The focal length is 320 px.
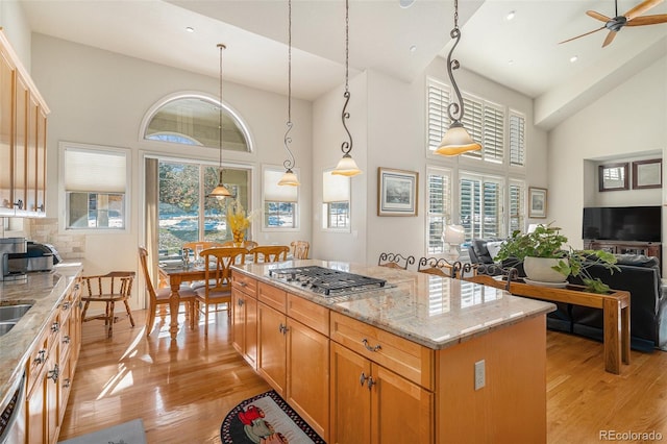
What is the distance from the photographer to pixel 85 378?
2.68 metres

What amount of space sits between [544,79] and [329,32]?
5601 millimetres

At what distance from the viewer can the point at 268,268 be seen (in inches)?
112

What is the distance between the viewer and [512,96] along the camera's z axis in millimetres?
7605

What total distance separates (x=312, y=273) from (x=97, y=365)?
7.29ft

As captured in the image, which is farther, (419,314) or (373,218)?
(373,218)

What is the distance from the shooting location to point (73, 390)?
250cm

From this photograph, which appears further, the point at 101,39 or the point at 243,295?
the point at 101,39

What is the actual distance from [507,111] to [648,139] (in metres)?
2.73

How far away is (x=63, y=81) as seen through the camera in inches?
169

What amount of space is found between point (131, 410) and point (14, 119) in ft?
6.68

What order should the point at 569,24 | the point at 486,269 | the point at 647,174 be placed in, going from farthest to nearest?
the point at 647,174
the point at 569,24
the point at 486,269

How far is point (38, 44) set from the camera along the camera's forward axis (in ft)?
13.6

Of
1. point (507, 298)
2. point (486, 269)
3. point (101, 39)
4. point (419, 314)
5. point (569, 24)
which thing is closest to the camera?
point (419, 314)

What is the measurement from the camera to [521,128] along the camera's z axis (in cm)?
784

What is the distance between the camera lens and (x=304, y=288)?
1986 mm

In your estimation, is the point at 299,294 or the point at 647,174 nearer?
the point at 299,294

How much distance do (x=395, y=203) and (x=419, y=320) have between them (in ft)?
13.6

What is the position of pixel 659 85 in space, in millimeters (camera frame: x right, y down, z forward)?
(6528, -2726, 6508)

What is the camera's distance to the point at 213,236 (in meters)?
5.55

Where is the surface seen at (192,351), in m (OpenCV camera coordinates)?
(-1.41, 1.29, 3.24)

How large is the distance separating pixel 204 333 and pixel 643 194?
9.13 m

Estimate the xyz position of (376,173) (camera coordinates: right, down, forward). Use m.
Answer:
(0.69, -0.77, 5.16)
